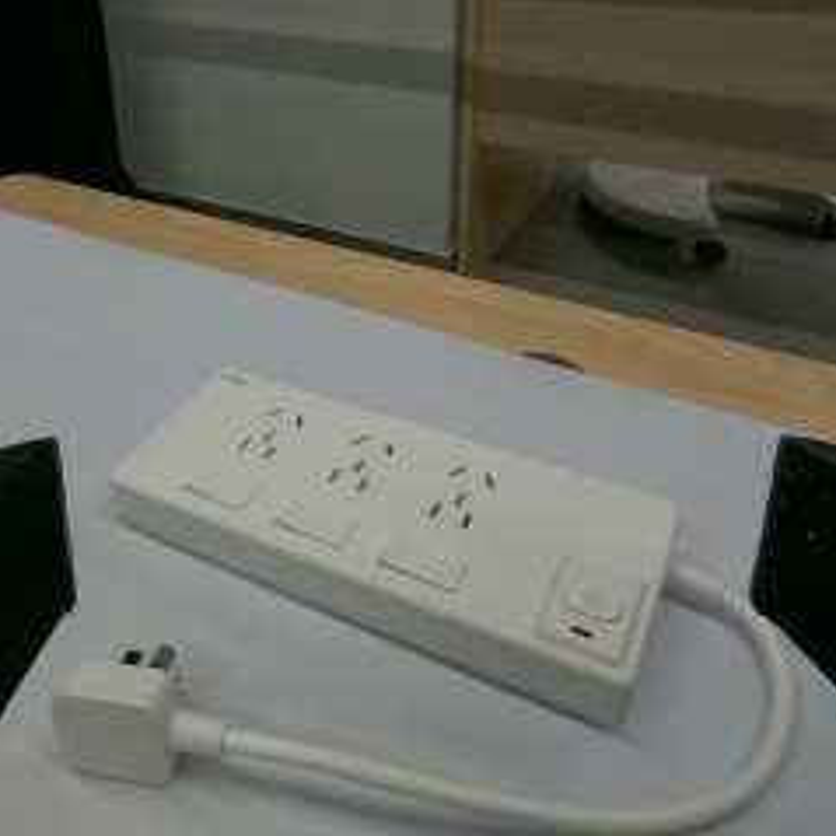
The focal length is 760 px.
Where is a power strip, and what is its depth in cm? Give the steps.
Position in the image: (477, 550)
Opposite edges: (129, 458), (648, 616)
Size in the image = sqrt((648 - 129)^2 + (616 - 458)^2) = 543 px
Real size ≈ 20.9 cm
Distance = focal length * real size / size in the image = 760 * 20.9 / 543 = 29.3 cm
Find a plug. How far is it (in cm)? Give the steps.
Position in the image: (117, 697)
Opposite edges: (54, 713), (176, 713)
Size in the image = 176 - 54 = 122 px
Real size ≈ 3.7 cm
Distance = focal length * real size / size in the image = 760 * 3.7 / 122 = 23.0 cm
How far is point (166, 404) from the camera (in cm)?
39.1
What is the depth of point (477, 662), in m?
0.258
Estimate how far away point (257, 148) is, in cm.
172.3
